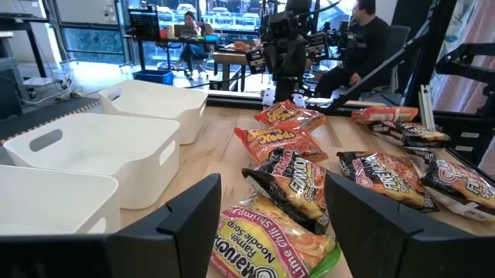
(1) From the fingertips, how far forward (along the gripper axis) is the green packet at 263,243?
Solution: Approx. 10.3 cm
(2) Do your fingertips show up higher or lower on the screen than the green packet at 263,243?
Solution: Higher
